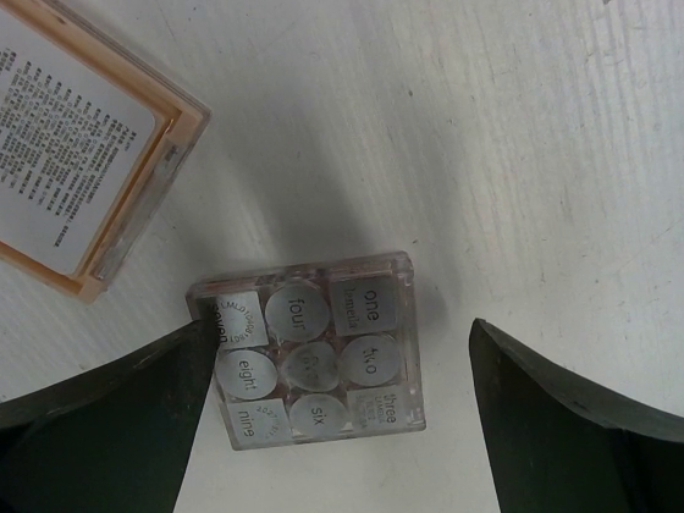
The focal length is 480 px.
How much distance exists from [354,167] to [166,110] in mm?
53

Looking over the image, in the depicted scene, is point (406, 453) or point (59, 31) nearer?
point (59, 31)

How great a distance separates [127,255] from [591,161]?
5.71 inches

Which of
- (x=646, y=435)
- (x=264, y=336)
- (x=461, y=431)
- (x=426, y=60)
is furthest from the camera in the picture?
(x=461, y=431)

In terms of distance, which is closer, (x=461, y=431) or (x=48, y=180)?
(x=48, y=180)

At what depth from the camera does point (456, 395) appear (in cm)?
17.4

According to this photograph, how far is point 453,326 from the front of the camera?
0.163 m

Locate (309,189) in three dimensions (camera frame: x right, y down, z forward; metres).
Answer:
(-0.010, -0.020, 0.145)

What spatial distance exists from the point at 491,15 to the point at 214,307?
0.375 ft

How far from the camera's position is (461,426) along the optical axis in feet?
0.590

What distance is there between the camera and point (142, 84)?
0.126m

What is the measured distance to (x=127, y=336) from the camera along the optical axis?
16.5 cm

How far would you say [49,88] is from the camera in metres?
0.127

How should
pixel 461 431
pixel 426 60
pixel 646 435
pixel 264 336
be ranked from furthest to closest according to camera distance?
pixel 461 431
pixel 264 336
pixel 426 60
pixel 646 435

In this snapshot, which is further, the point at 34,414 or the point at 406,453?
the point at 406,453

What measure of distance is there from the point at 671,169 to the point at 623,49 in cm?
4.0

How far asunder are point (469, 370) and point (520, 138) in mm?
82

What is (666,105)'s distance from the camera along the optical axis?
13.4 centimetres

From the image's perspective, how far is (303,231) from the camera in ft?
0.491

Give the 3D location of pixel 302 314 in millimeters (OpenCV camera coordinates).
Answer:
(-12, 18, 150)

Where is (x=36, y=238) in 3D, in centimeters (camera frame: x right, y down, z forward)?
(-8.8, -0.5, 14.0)

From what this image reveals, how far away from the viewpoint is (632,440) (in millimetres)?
60

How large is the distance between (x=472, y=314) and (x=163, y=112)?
112 mm
